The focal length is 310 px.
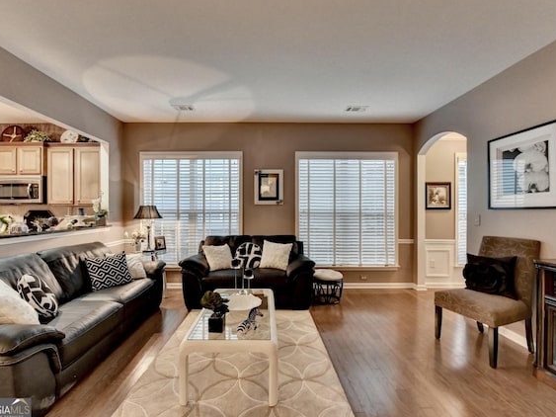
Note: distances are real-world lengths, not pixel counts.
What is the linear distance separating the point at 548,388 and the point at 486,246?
1.47m

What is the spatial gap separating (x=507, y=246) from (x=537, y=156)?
943 mm

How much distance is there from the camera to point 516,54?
2952 mm

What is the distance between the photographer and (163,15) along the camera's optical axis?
2396mm

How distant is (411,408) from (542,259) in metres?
1.89

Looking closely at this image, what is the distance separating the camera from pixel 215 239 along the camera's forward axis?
4878mm

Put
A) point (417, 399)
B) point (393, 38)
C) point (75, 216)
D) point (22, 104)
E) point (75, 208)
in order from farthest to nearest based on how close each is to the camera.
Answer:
point (75, 208) → point (75, 216) → point (22, 104) → point (393, 38) → point (417, 399)

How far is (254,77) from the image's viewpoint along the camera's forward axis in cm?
350

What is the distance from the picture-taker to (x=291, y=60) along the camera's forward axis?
3.10 m

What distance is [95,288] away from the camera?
3558 mm

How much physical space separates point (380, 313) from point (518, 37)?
3318 mm

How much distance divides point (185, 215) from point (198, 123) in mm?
1631

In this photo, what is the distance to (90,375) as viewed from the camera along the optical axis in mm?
2615

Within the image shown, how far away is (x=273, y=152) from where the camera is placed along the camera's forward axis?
538 centimetres

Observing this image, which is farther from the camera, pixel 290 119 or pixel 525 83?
pixel 290 119

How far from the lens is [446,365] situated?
2.74 metres

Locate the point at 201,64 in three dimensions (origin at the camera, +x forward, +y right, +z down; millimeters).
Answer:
(3222, -789, -1497)

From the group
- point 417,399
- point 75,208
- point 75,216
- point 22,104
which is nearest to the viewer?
point 417,399

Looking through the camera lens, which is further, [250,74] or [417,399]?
[250,74]

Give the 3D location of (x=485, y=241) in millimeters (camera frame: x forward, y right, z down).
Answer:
(3467, 2373, 377)

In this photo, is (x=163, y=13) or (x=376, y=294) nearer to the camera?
(x=163, y=13)

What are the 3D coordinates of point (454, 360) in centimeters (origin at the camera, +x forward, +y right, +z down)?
(283, 165, 141)

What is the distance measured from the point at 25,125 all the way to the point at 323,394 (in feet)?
20.4
